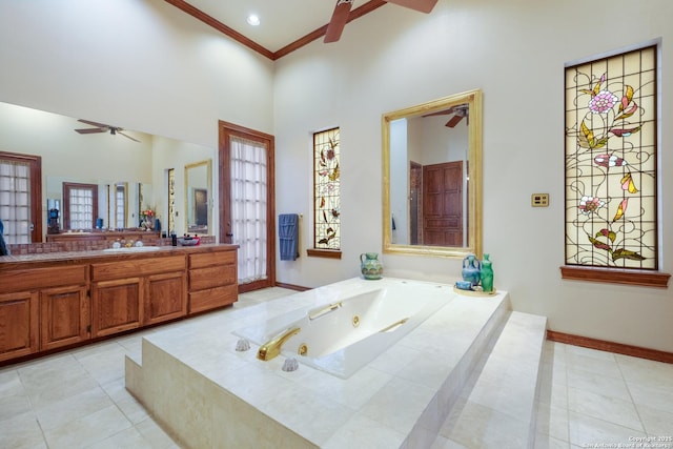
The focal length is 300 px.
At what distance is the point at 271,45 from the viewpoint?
4.19m

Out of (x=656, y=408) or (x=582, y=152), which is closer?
(x=656, y=408)

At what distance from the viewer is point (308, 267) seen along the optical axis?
13.5 ft

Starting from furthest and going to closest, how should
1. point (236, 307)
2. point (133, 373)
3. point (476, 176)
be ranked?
point (236, 307) → point (476, 176) → point (133, 373)

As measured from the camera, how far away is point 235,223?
4.00m

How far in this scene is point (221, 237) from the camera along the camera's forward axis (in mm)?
3828

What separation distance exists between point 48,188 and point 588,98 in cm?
465

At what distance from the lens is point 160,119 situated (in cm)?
324

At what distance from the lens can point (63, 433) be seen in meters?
1.46

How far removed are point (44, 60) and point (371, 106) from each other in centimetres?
305

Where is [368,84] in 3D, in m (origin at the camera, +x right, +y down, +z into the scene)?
(0.38, -1.65, 3.47)

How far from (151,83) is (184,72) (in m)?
0.43

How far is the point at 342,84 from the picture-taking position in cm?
371

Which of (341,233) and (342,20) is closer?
(342,20)

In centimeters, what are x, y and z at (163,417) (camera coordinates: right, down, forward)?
(-89, 100, 152)

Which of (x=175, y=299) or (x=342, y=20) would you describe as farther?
(x=175, y=299)

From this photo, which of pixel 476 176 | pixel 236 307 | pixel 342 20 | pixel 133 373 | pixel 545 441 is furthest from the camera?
pixel 236 307

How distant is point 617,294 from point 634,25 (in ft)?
6.50

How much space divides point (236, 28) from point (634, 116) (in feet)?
13.9

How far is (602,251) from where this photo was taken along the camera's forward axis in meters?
2.35

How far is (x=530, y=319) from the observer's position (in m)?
2.43

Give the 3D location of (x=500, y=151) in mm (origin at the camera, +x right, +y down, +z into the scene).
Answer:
(1467, -651, 2646)

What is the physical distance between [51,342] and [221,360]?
1.78 m
